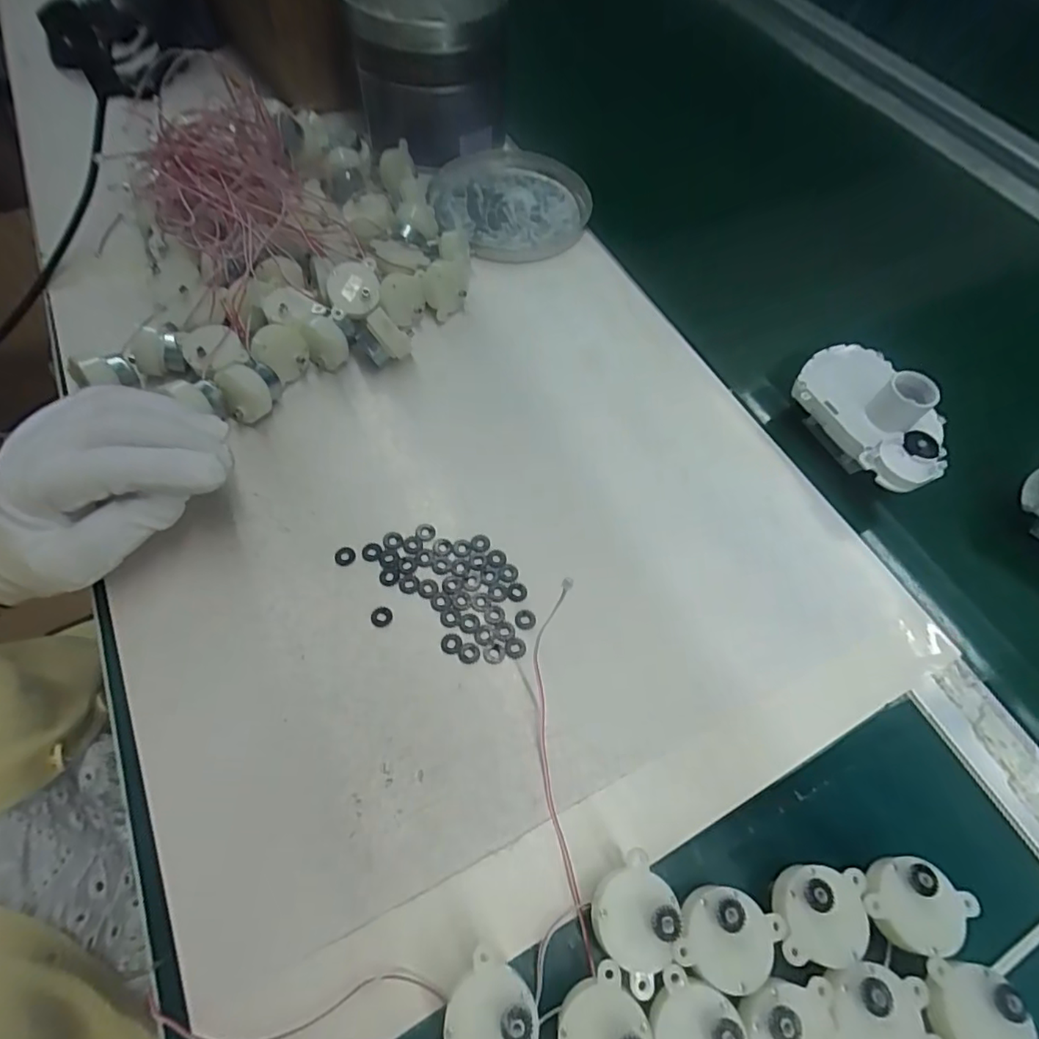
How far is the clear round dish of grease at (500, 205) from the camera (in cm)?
45.1
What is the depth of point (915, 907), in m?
0.209
